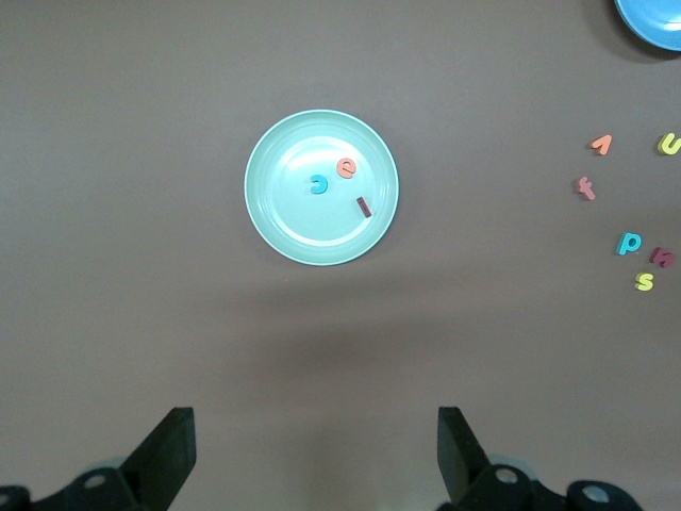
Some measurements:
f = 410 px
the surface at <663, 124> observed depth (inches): 21.2
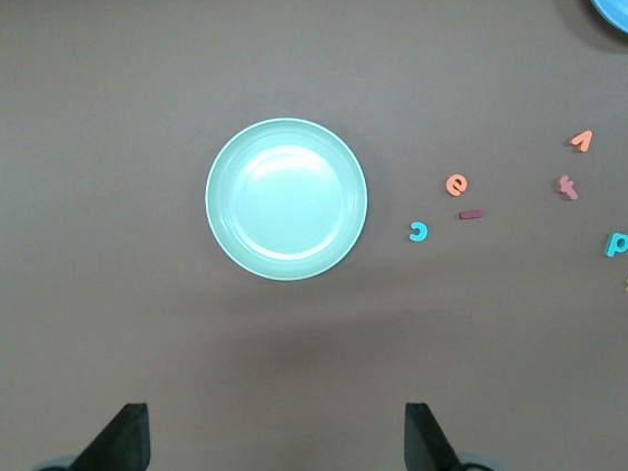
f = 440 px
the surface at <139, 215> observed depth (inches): 21.9
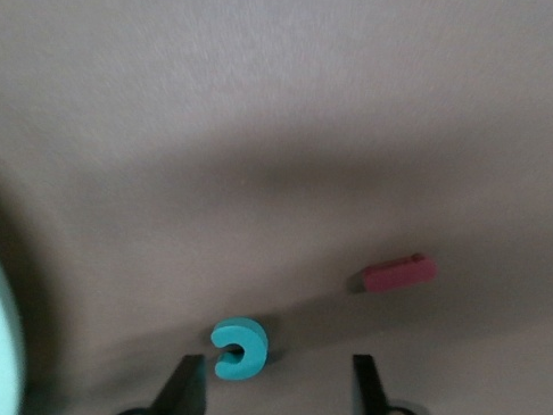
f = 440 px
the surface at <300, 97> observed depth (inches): 6.3
